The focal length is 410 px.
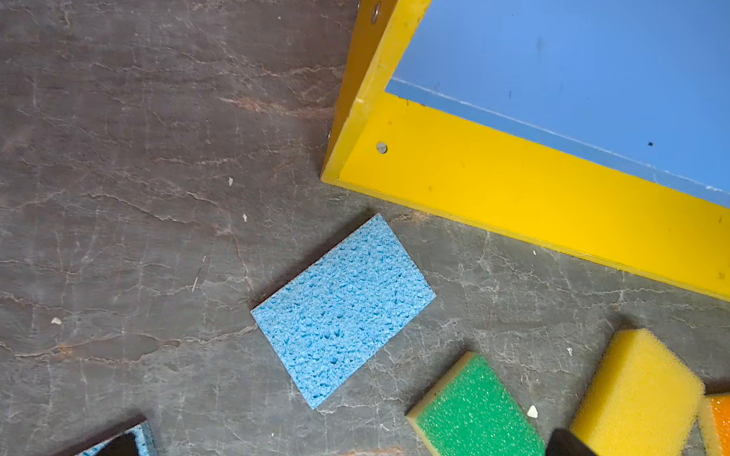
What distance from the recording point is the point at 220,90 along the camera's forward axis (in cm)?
32.6

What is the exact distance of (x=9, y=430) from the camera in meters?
0.239

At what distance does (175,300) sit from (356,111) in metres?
0.176

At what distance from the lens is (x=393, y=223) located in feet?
1.118

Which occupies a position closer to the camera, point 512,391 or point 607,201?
point 512,391

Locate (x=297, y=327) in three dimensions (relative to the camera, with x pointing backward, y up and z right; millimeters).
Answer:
(-287, -65, -48)

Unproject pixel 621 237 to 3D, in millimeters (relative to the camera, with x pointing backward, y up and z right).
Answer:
(-383, -7, 228)

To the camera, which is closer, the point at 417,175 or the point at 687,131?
the point at 687,131

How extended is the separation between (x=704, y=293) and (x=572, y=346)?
0.514ft

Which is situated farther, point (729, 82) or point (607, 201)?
point (607, 201)

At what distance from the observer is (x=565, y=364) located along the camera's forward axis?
0.352 m

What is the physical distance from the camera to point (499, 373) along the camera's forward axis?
335 millimetres

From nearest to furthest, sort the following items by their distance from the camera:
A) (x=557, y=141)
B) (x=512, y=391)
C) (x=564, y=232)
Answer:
(x=557, y=141) → (x=512, y=391) → (x=564, y=232)

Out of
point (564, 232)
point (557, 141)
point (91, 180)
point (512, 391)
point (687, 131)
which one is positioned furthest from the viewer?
point (564, 232)

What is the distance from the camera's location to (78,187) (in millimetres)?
281

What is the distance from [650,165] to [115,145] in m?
0.346

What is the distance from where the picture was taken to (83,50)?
11.97 inches

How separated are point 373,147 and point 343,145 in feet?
0.232

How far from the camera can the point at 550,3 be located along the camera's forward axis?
0.241m

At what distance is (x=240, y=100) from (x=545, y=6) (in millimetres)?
224

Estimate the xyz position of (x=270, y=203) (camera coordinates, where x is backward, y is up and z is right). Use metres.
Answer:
(-0.317, 0.018, -0.075)

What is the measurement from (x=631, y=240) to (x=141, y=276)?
1.343ft

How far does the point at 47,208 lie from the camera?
0.272m
